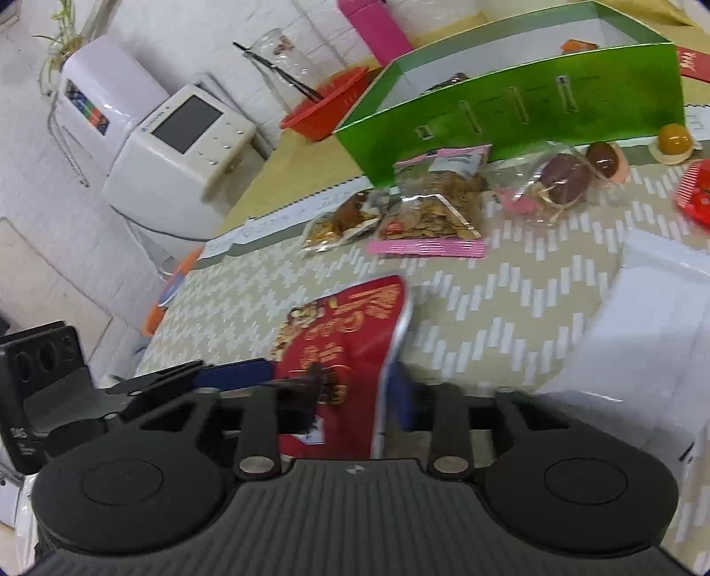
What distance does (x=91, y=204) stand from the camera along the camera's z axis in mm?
772

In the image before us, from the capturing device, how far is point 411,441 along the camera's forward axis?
0.421 ft

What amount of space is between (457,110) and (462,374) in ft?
0.576

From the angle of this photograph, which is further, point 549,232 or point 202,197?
point 202,197

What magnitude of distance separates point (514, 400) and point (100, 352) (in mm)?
1084

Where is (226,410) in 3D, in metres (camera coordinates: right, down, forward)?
(-0.036, 0.034, 0.083)

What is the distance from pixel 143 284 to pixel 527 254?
109.5cm

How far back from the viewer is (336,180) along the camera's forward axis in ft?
1.212

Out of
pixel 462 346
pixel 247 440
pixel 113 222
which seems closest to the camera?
pixel 247 440

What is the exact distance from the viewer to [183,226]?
75.6 cm

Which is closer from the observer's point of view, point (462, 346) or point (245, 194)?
point (462, 346)

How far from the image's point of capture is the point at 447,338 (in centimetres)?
16.6

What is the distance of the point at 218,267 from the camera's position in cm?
42.8

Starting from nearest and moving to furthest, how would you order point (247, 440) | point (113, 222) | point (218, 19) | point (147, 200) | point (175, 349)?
point (247, 440) < point (175, 349) < point (218, 19) < point (147, 200) < point (113, 222)

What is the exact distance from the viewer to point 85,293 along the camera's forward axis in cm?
75.9

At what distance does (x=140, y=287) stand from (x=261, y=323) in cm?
88.5

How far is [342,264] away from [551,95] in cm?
20.1

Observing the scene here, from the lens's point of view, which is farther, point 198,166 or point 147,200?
point 147,200

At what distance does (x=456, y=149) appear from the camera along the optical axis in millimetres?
229

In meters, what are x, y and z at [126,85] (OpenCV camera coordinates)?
(-0.522, -0.456, 0.504)

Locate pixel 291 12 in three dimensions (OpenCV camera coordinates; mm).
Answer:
(-125, -523, 457)

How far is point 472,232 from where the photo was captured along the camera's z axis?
185 millimetres

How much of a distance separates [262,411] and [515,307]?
0.424 feet
